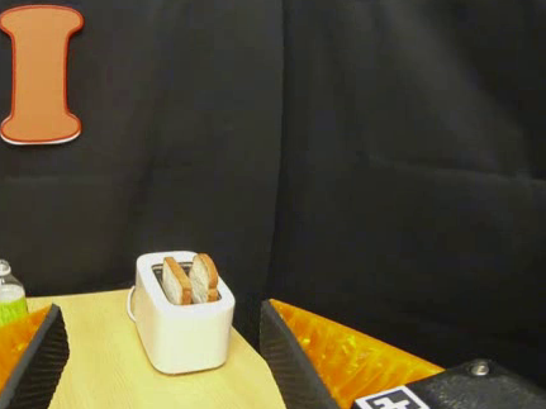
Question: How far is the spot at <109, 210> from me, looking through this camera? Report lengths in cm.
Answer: 84.0 centimetres

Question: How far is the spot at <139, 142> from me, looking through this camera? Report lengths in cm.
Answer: 82.1 centimetres

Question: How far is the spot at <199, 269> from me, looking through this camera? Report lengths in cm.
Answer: 60.7 centimetres

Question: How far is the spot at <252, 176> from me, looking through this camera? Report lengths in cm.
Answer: 100.8 centimetres

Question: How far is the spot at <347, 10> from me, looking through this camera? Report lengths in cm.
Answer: 80.5 centimetres

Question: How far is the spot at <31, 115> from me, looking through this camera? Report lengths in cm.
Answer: 67.2 centimetres

